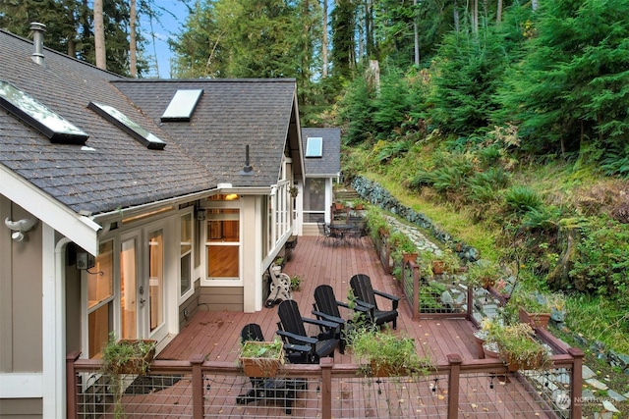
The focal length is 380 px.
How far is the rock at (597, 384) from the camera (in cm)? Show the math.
Edge pixels: (587, 378), (606, 389)
Real size ≈ 27.8 cm
Apparent size = √((606 - 587)² + (389 - 378)²) = 22 px
Depth = focal length · real size / apparent size = 380 · 27.8 / 22 = 480.2 cm
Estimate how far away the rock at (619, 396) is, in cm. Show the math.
Edge pixels: (607, 394), (628, 398)
Real size ≈ 27.0 cm
Apparent size = √((628 - 607)² + (398 - 394)²) = 21 px
Depth = focal length · real size / apparent size = 380 · 27.0 / 21 = 488.6 cm
